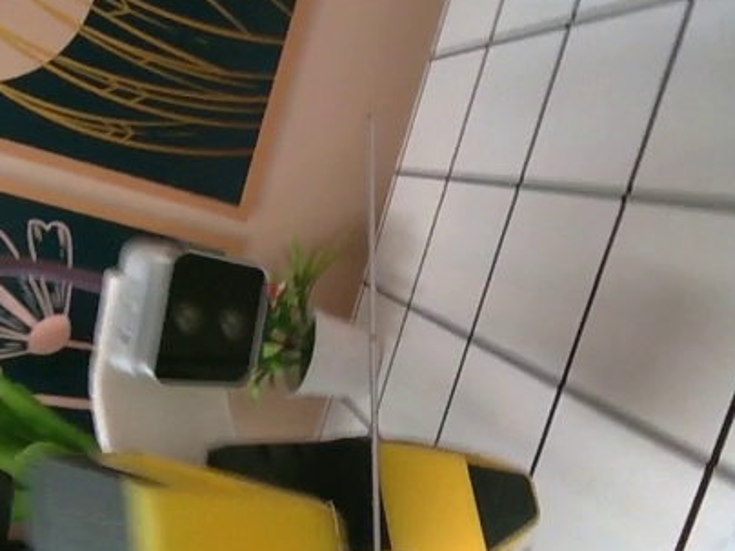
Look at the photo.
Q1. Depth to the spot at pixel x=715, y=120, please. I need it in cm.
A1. ~31.6 centimeters

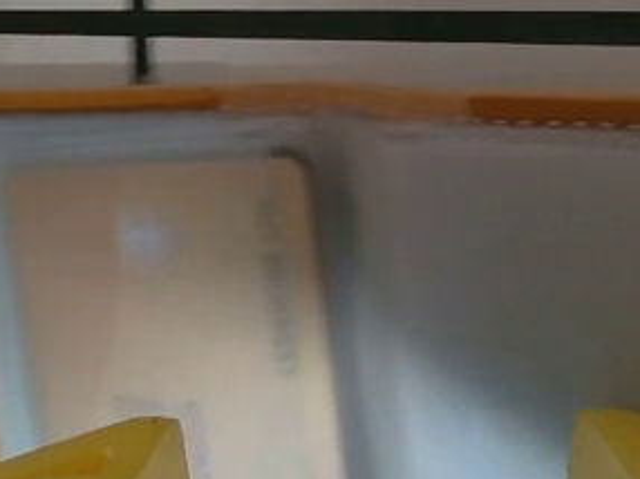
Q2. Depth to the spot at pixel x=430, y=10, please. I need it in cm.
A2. ~10.9 centimeters

